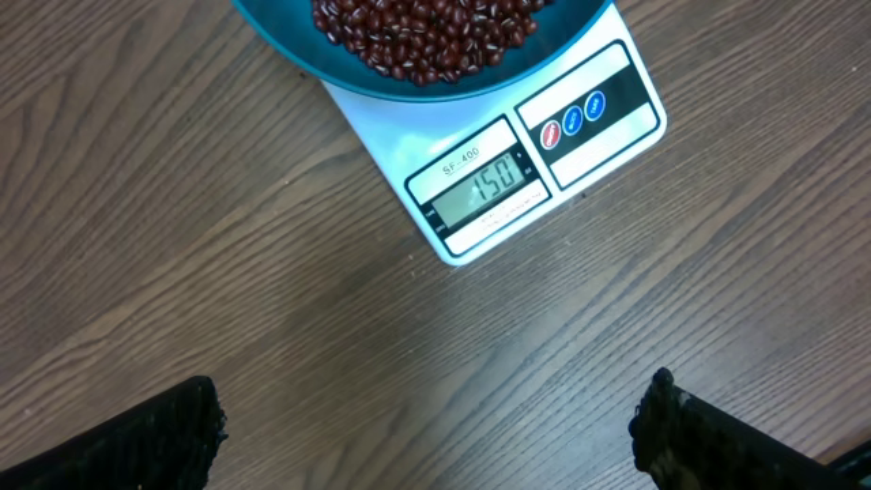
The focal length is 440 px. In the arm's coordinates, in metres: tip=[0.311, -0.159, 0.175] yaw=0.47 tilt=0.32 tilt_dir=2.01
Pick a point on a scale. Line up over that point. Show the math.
Scale: at (487, 157)
Spot straight below the gripper: (432, 258)
Gap right in the picture ≈ 0.030 m
Gap up in the picture ≈ 0.061 m
Picture right, in the arm's axes = (cos(yaw), sin(yaw)) = (cos(0.47), sin(0.47)) = (0.892, 0.453)
Picture up, in the arm's axes = (-sin(yaw), cos(yaw)) = (-0.453, 0.892)
Move = gap right * picture right + gap up * picture up = 0.030 * (0.892, 0.453) + 0.061 * (-0.453, 0.892) = (-0.001, 0.068) m
Target = tip + move = (0.311, -0.159) + (-0.001, 0.068) = (0.310, -0.091) m
Length of the move = sqrt((-0.001)^2 + 0.068^2) = 0.068 m
Lined up before the move (within 0.02 m)? 0.068 >= 0.02, so no
